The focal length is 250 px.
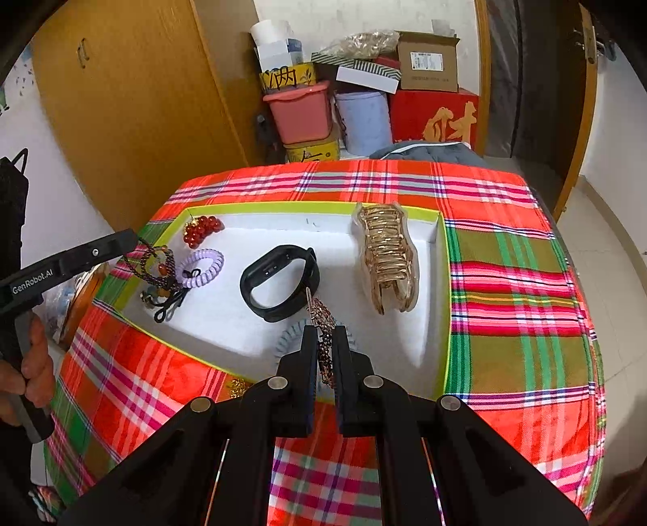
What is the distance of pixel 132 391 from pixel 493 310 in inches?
12.27

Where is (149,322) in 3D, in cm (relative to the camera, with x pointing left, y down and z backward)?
(17.2, 5.1, -20.1)

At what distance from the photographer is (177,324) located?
0.195 m

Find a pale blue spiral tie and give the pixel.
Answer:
[283, 340]

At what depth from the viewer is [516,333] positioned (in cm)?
13.6

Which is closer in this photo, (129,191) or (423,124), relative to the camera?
(129,191)

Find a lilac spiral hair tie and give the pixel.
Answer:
(200, 269)

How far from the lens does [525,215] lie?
0.665ft

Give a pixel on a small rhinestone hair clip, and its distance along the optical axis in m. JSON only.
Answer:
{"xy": [320, 313], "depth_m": 0.142}

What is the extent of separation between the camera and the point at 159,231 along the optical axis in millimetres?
312

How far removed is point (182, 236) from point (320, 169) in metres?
0.198

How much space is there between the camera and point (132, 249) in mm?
152

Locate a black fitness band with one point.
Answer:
(279, 283)

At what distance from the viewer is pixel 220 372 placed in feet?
0.532

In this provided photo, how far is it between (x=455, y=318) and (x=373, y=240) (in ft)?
0.272

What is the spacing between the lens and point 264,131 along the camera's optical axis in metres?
0.712

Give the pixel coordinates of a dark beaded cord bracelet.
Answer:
[160, 267]

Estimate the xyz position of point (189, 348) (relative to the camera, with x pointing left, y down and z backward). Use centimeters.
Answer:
(10.9, 6.3, -17.8)

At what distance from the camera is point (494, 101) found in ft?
3.117

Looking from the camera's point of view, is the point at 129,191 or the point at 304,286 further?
the point at 129,191

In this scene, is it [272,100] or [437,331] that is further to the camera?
[272,100]

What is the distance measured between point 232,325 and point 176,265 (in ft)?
0.402
